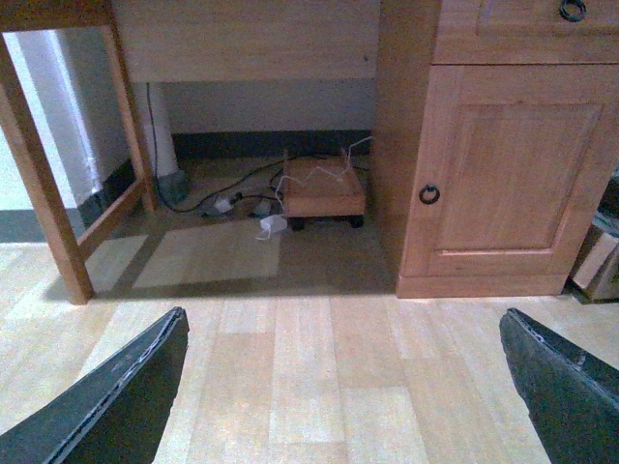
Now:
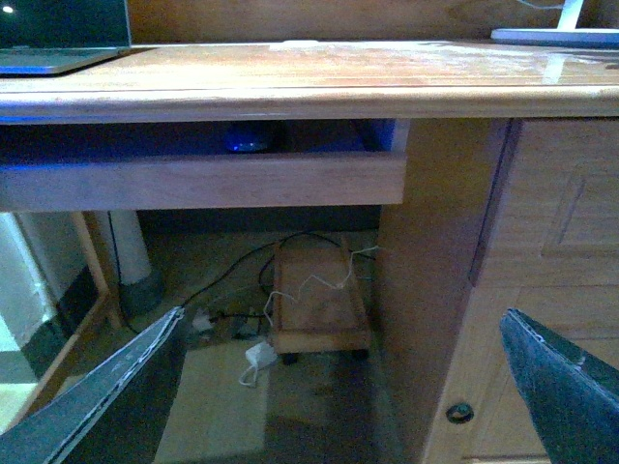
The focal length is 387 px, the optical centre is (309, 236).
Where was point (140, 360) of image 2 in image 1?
on the gripper
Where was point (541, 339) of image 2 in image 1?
on the gripper
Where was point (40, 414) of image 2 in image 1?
on the gripper
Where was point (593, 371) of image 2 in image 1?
on the gripper
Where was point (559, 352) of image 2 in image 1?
on the gripper
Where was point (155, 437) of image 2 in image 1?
on the gripper
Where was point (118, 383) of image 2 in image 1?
on the gripper
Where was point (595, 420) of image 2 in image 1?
on the gripper
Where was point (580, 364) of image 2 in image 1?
on the gripper
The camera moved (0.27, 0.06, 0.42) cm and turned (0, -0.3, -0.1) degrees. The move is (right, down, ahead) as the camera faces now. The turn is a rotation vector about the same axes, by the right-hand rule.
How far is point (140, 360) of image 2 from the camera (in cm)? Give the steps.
Same point in image 1: it moves with the camera, so can't triangulate
Estimated depth: about 7.8 cm
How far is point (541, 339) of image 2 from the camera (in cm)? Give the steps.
Same point in image 1: it moves with the camera, so can't triangulate
Estimated depth: about 8.5 cm
